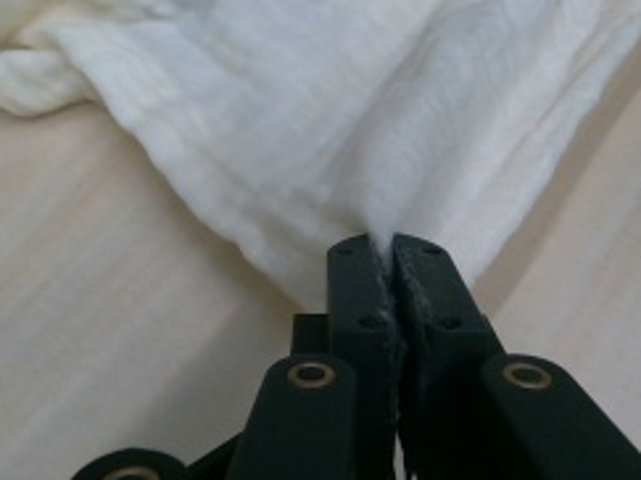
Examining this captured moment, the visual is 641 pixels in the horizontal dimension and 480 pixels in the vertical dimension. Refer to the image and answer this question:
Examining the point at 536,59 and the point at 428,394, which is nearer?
the point at 428,394

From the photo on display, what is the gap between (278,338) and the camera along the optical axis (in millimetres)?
133

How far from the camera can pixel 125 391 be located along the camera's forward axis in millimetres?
128

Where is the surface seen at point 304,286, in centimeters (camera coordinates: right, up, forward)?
(-0.3, -1.0, 12.2)

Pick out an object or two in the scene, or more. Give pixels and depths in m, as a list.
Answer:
- cloth (354, 77): 0.157 m

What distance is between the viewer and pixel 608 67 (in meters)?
0.165

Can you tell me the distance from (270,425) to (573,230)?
0.115 meters

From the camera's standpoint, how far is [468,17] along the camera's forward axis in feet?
0.527

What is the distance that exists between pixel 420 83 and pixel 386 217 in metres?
0.040

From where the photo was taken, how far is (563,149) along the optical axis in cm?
15.2

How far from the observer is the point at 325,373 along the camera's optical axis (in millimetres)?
72

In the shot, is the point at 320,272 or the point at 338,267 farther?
the point at 320,272

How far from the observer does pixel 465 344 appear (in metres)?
0.077

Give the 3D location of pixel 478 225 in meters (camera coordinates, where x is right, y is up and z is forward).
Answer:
(0.037, 0.003, 0.134)

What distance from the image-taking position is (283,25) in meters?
0.162

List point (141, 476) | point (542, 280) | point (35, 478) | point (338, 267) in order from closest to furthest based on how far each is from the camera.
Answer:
point (141, 476)
point (338, 267)
point (35, 478)
point (542, 280)

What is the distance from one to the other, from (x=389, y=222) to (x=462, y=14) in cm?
7.9

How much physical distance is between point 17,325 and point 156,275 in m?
0.033
